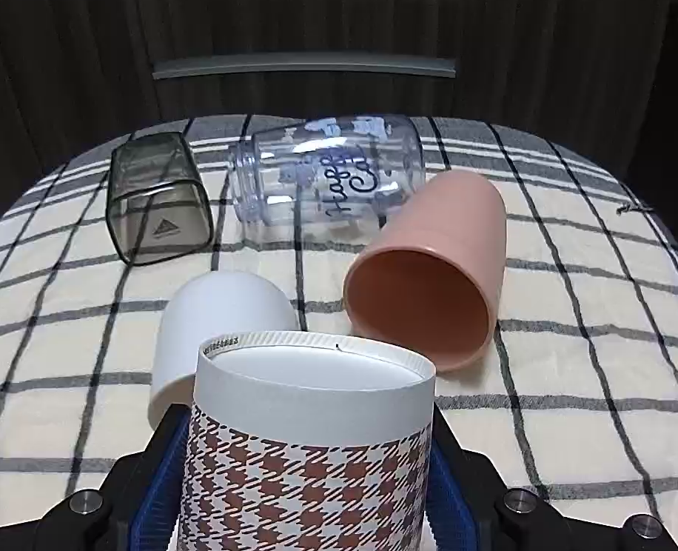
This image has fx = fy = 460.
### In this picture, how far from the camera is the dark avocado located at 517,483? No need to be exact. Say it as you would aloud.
no dark avocado visible

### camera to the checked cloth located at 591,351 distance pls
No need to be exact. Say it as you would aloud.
twenty-four centimetres

